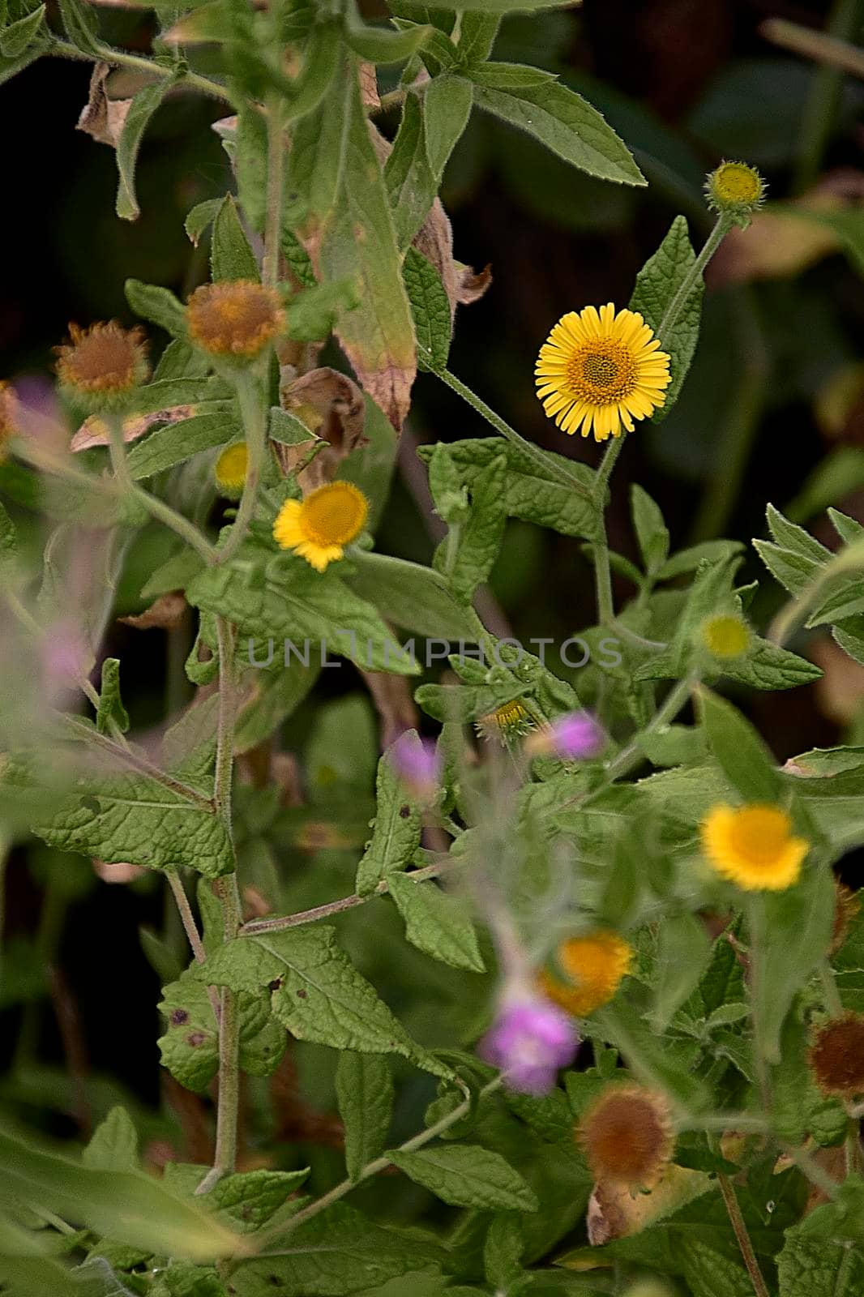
For my lab report, what is the width of the dried brown flower head at pixel <626, 1136>? [inches]

0.6 inches

For my lab report, what is the width of the yellow flower disc florets at pixel <600, 371>? [inches]

0.9 inches

For my lab report, what is the width of the green leaf at pixel <313, 992>? [inches]

0.7 inches

For my lab report, what is the width of the purple wildflower at pixel <529, 1044>? [inches]

0.5 inches

